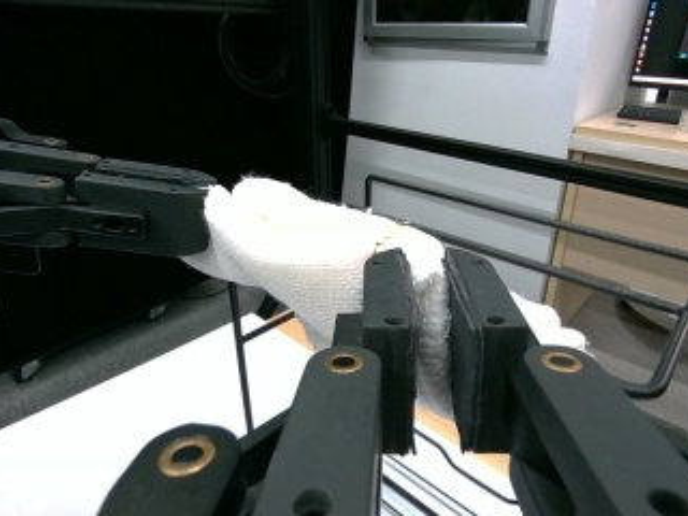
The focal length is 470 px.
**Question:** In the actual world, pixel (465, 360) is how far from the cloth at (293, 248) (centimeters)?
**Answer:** That's roughly 6.1cm.

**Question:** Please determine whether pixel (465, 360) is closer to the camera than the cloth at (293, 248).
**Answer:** Yes

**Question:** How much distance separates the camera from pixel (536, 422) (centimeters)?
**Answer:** Somewhere near 6.2cm.

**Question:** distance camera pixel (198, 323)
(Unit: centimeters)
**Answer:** Maybe 168.0cm.

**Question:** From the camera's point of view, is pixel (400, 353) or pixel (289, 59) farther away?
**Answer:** Pixel (289, 59).

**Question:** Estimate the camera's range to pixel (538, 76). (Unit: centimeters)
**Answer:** Around 120.0cm.

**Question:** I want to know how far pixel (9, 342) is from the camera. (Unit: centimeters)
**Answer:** Approximately 135.4cm.

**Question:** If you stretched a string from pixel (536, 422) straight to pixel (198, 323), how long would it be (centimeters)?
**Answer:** Best guess: 171.5cm.

